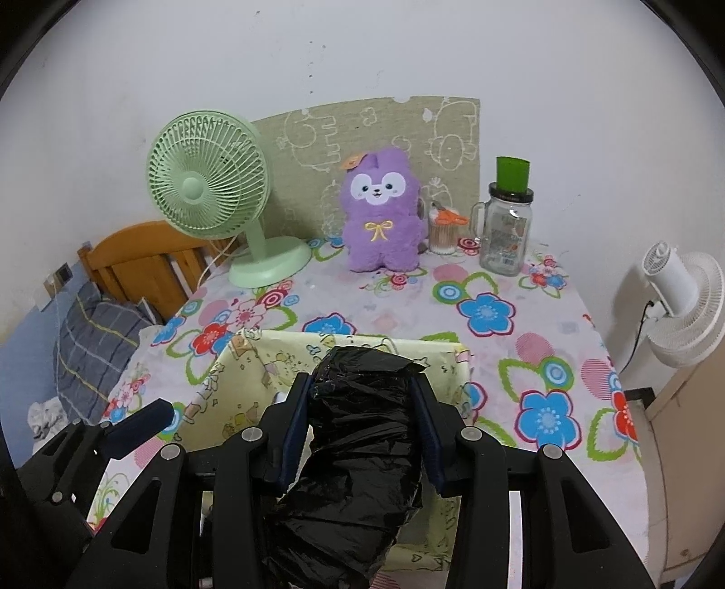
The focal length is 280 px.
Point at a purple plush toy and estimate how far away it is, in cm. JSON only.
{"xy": [384, 232], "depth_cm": 42.4}
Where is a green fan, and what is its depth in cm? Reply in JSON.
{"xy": [207, 170], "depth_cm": 30.4}
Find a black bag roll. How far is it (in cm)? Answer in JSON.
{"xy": [333, 530], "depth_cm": 6.2}
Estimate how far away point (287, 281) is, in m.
0.476
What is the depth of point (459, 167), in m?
0.448
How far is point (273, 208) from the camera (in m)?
0.573
